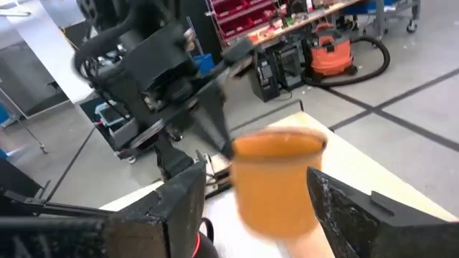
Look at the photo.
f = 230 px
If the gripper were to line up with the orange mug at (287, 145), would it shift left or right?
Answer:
Right.
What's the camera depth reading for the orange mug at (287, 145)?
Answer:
28.7 centimetres.
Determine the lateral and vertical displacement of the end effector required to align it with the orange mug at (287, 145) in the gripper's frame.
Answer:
6.0 centimetres to the right, then 6.3 centimetres down.
